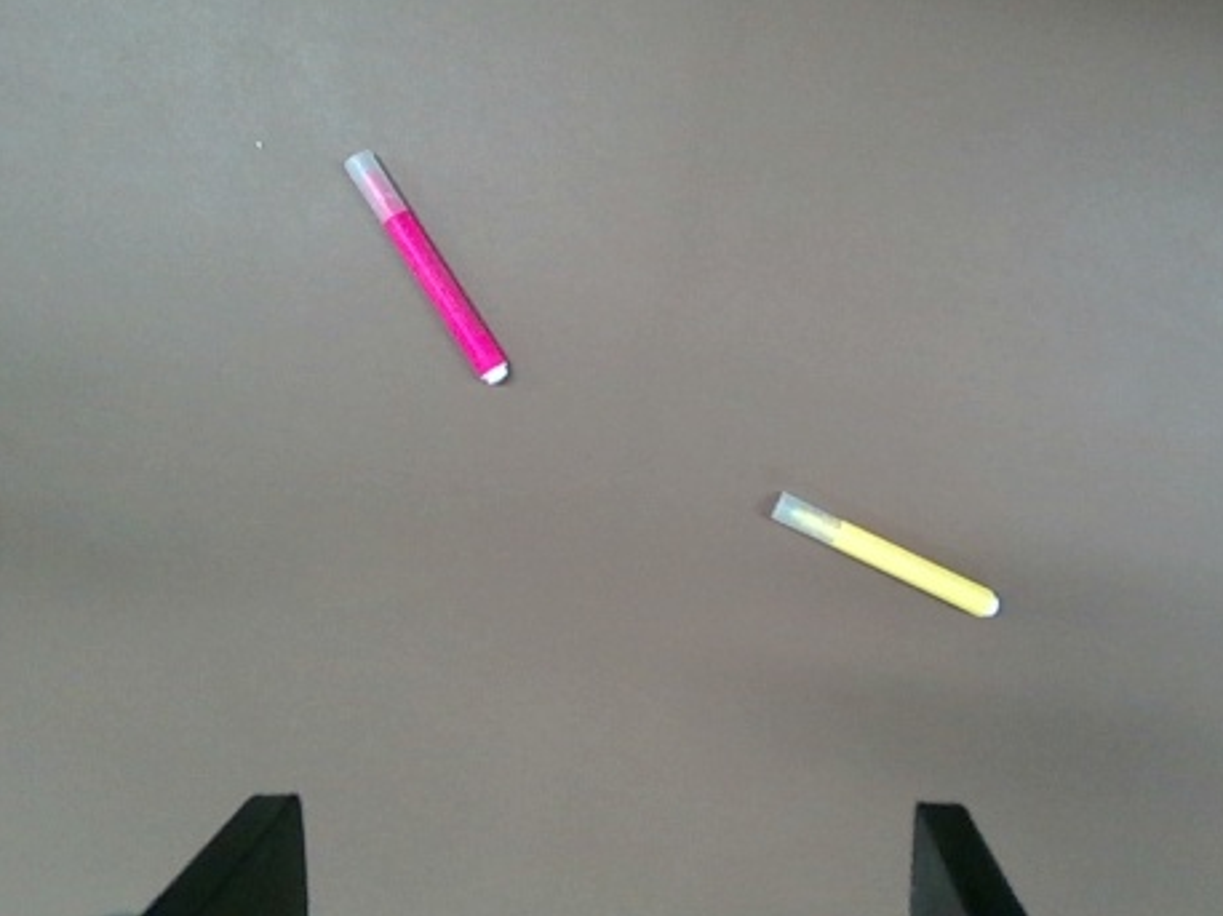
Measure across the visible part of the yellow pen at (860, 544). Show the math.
Physical size ~ 13.4 cm
Endpoints: (777, 505), (997, 609)
Size in pixels = sqrt((997 - 777)**2 + (609 - 505)**2) = 243 px
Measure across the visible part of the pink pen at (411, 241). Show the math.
Physical size ~ 13.5 cm
Endpoints: (357, 156), (501, 380)
Size in pixels = sqrt((501 - 357)**2 + (380 - 156)**2) = 266 px
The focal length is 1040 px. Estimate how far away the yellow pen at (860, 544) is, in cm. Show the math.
Depth = focal length * physical size / size in pixels = 1040 * 13.4 / 243 = 57.3 cm
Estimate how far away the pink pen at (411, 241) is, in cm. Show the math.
Depth = focal length * physical size / size in pixels = 1040 * 13.5 / 266 = 52.8 cm
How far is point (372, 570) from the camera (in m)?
0.56
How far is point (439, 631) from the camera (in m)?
0.57
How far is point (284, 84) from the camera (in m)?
0.52
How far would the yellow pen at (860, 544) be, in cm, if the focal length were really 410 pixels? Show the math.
Depth = focal length * physical size / size in pixels = 410 * 13.4 / 243 = 22.6 cm
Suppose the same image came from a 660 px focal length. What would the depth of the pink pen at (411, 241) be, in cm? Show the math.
Depth = focal length * physical size / size in pixels = 660 * 13.5 / 266 = 33.5 cm
